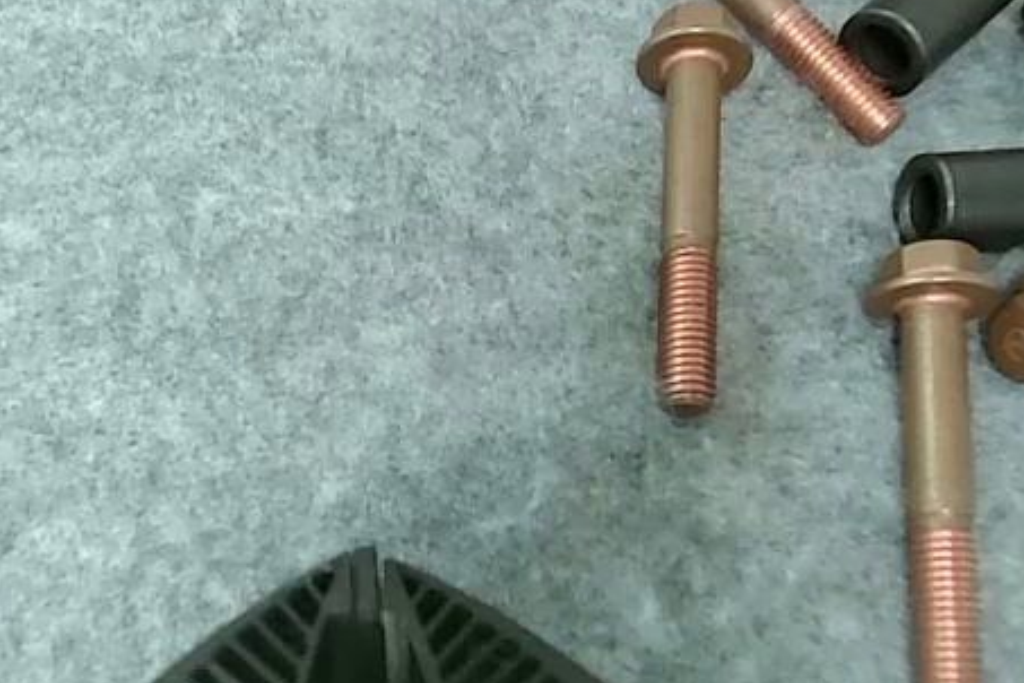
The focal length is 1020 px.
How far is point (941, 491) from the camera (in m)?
0.160
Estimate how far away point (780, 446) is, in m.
0.171
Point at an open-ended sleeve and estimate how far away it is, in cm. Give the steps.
Position in the image: (1016, 197)
Edge pixels: (1011, 150), (1017, 247)
Span in pixels = √((1017 - 1011)² + (247 - 150)²) = 97 px
Real span ≈ 1.6 cm
Distance from the camera = focal length × real span / span in pixels = 1020 × 1.6 / 97 = 16.8 cm
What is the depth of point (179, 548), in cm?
16.1
